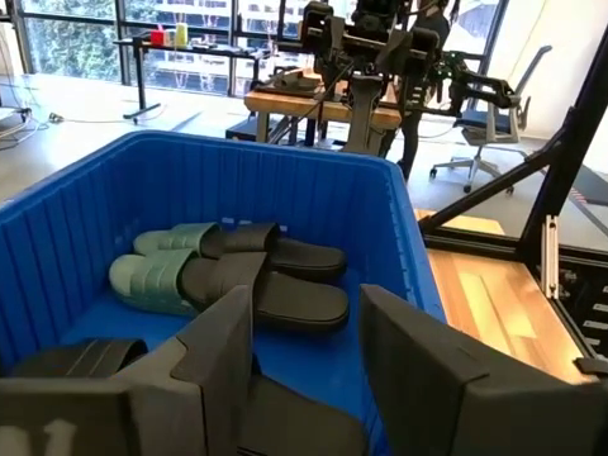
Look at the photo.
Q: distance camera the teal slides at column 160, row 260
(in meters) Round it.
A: Approx. 0.6 metres.
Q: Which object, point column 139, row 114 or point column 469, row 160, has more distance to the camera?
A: Point column 139, row 114.
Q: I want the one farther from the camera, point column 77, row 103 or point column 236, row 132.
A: Point column 77, row 103.
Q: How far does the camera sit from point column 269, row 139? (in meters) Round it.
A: Approx. 2.5 metres.
